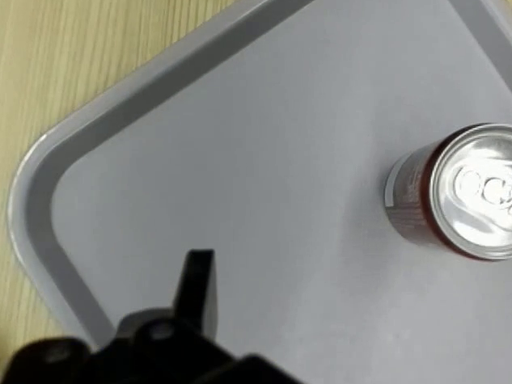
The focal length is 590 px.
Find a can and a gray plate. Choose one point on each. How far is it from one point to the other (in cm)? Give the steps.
Can: at (476, 190), depth ≈ 23.7 cm
Gray plate: at (228, 155), depth ≈ 34.7 cm
Offset in the image plane ≈ 10.8 cm
Depth offset = 34.7 - 23.7 = 11.0 cm
Distance = sqrt(offset in the image plane^2 + depth offset^2) = sqrt(10.8^2 + 11.0^2) = 15.4 cm
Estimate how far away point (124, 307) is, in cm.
34.4
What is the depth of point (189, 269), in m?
0.14
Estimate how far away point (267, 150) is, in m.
0.35
